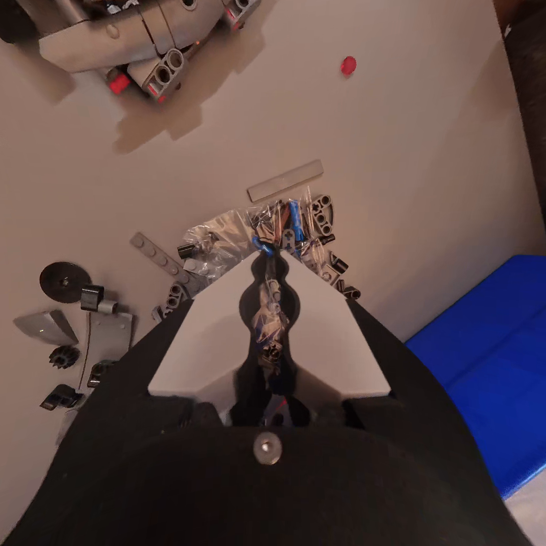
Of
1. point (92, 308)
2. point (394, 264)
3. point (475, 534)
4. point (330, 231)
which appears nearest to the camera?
point (475, 534)

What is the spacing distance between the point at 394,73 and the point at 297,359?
0.18m

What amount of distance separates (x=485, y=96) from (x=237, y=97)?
0.535ft

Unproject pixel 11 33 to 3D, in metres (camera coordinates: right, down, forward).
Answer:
(-0.104, -0.095, 0.100)

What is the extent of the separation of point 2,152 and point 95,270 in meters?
0.07

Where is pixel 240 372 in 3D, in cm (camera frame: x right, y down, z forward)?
(-0.9, 2.8, 6.9)

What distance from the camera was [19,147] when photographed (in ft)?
0.40

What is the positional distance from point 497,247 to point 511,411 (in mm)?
132

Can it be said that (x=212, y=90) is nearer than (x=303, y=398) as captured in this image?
No

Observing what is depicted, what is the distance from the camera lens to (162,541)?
0.124 feet

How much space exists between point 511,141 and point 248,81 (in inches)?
7.37

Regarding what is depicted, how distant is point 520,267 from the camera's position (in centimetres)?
19.1

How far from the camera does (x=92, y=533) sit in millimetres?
38

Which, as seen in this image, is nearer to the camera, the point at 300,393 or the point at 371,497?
the point at 371,497

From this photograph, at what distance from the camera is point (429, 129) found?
0.541 feet

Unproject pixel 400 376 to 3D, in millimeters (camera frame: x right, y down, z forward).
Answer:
(34, 28, 68)

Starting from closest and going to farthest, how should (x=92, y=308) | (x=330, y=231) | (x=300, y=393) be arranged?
1. (x=300, y=393)
2. (x=92, y=308)
3. (x=330, y=231)

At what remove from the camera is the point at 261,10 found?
5.13 inches

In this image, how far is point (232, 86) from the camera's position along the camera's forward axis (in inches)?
5.34

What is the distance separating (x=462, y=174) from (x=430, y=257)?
61 mm

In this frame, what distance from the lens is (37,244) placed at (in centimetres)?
13.4

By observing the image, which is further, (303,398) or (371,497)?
(303,398)

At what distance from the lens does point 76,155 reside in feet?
0.42
